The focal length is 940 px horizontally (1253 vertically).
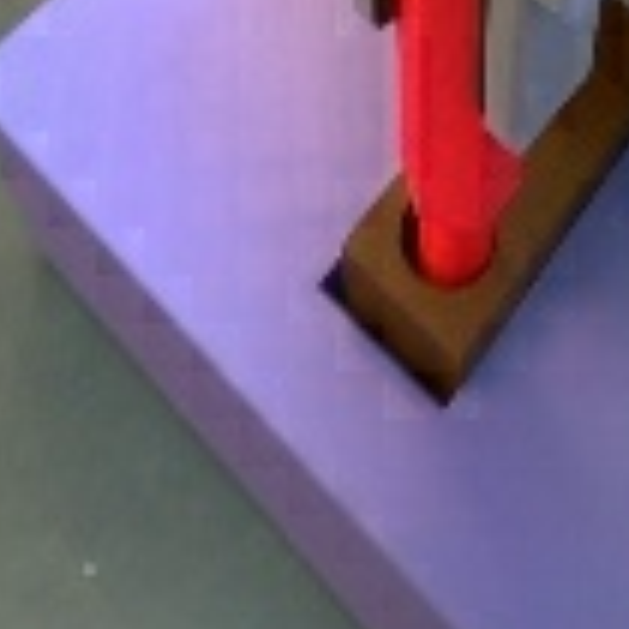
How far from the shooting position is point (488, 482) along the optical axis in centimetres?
17.1

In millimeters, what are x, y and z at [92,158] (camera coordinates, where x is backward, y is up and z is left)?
(-214, 27, 49)

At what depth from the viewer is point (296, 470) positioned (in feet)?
0.602

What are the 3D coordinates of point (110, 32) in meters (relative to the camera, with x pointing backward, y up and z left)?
(-0.230, 0.052, 0.049)

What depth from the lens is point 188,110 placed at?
0.710 feet

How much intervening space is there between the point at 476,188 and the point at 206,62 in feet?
0.269

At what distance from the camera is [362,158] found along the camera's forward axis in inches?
8.08

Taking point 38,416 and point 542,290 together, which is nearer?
point 542,290

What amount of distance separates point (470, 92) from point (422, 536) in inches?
2.35

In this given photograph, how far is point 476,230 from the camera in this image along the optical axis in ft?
0.562

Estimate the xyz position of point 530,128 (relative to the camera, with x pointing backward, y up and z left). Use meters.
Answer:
(-0.146, 0.022, -0.035)

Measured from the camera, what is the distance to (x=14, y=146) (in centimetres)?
22.1

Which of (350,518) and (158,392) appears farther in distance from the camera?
(158,392)

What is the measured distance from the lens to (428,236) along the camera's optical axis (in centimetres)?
17.5

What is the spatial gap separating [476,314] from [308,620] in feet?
0.253

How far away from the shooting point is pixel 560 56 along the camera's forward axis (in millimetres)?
140

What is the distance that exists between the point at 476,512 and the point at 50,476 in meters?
0.121

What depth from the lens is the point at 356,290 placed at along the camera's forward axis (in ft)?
0.615

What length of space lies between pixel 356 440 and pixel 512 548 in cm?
3.3

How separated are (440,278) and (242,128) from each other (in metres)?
0.059

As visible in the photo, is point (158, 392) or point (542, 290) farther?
point (158, 392)
